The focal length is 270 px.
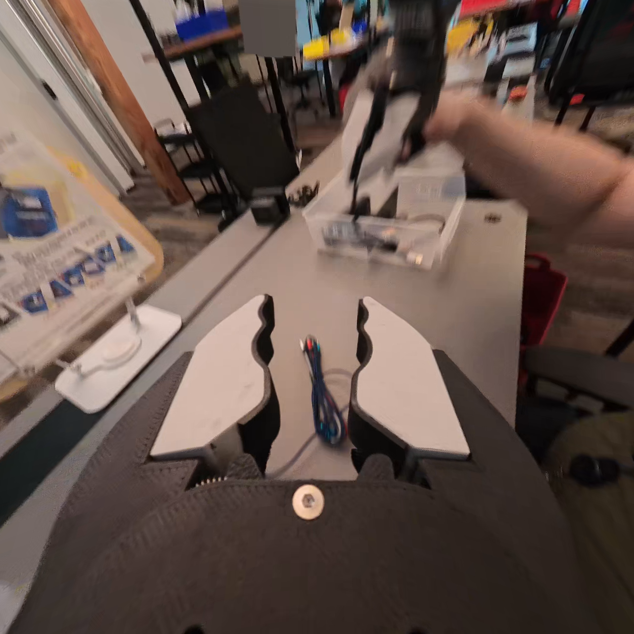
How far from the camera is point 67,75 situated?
10.086 ft

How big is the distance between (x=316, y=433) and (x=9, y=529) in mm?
437

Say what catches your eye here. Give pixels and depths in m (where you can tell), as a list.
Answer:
- small black box (267, 205): 0.740 m
- bundled blue braided cable (326, 405)
- clear plastic bin (380, 233)

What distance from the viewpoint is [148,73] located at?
3.956 m

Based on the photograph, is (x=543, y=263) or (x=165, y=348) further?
(x=543, y=263)

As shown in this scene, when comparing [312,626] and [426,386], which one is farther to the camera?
[426,386]

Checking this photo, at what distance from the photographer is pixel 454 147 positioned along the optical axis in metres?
0.336

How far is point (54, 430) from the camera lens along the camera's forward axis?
45.3 cm

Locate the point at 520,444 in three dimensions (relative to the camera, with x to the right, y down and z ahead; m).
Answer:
(0.049, 0.030, 0.063)

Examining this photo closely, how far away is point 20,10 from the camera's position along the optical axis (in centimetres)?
275.3

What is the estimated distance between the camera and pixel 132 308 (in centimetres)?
53.3

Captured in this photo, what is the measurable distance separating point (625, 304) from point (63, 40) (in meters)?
5.422

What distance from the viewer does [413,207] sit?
25.81 inches

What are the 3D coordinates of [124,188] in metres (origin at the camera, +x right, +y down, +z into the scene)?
(-2.545, -1.694, 3.513)

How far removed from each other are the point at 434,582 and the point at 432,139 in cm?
38.4

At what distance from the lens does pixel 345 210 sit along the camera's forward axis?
0.715 m

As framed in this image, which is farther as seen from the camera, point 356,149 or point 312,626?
point 356,149

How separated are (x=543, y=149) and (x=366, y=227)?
0.272m
